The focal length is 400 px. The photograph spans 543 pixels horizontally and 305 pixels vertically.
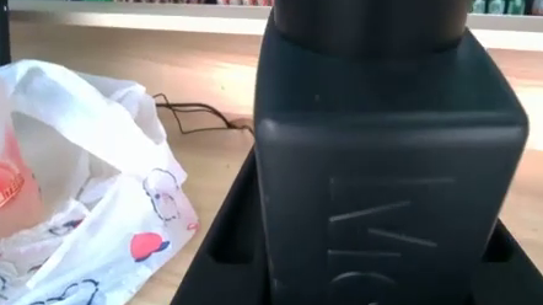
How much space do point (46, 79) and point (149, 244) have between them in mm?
229

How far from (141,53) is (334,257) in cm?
73.9

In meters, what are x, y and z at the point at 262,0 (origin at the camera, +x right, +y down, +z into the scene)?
(-0.039, -0.732, 1.960)

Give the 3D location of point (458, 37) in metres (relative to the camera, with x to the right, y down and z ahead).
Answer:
(0.028, -0.017, 0.058)

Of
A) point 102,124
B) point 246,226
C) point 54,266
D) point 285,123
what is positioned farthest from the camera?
point 102,124

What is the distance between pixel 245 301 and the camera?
7.1cm

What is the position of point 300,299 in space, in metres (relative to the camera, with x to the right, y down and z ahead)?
(0.005, 0.025, 0.068)

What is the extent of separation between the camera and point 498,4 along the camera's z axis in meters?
1.675

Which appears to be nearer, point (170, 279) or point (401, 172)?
point (401, 172)

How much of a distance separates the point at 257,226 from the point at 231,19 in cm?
46.8

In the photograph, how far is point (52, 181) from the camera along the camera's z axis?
47.9 cm

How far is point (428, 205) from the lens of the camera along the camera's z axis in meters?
0.053

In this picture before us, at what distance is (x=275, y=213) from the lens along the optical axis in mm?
57

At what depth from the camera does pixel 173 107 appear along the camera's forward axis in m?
0.730

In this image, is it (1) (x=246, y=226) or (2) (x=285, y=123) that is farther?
(1) (x=246, y=226)

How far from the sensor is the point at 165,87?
2.474 feet

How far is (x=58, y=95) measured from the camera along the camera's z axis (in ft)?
1.466

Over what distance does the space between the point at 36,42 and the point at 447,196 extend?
0.925 m

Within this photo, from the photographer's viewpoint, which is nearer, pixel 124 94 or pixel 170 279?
pixel 170 279

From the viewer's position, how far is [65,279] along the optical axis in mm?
329

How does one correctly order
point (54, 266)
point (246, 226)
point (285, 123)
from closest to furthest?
point (285, 123) → point (246, 226) → point (54, 266)

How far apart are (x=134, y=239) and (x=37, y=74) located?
23.2 cm
